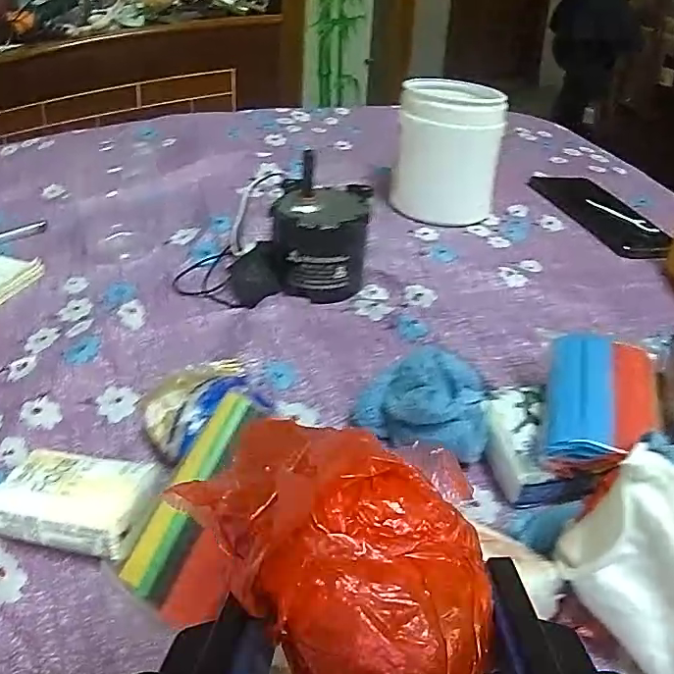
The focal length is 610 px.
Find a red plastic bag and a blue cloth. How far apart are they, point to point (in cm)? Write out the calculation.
Red plastic bag: at (358, 564), depth ≈ 9.7 cm
Blue cloth: at (430, 396), depth ≈ 25.1 cm
Difference in the image plane ≈ 4.1 cm
Depth difference = 25.1 - 9.7 = 15.4 cm
Distance = √(difference in the image plane² + depth difference²) = √(4.1² + 15.4²) = 15.9 cm
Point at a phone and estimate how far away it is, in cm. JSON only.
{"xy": [598, 210], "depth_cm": 51.0}
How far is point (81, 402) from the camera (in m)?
0.281
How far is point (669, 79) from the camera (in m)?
2.976
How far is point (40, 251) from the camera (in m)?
0.402
